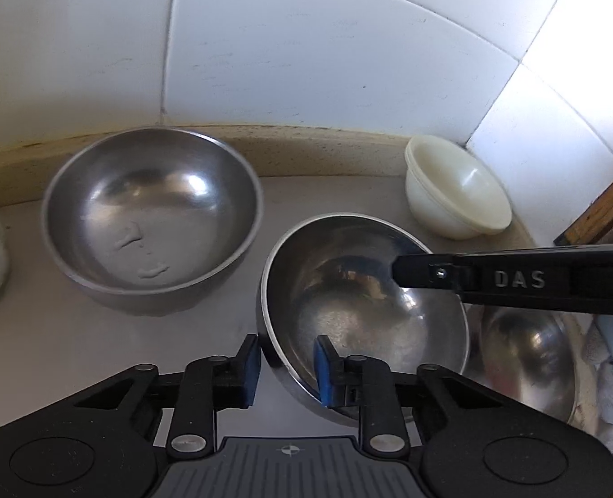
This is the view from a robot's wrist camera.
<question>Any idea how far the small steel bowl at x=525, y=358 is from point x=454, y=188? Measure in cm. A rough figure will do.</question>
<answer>18 centimeters.</answer>
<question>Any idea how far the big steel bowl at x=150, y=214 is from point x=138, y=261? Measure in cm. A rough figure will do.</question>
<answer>3 centimeters.</answer>
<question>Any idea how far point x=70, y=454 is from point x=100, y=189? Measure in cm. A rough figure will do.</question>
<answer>15 centimeters.</answer>
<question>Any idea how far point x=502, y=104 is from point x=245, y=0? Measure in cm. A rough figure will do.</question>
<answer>28 centimeters.</answer>
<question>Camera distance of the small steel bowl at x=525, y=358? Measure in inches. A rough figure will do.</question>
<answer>8 inches.</answer>
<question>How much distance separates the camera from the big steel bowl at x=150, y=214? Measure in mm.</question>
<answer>180 millimeters.</answer>
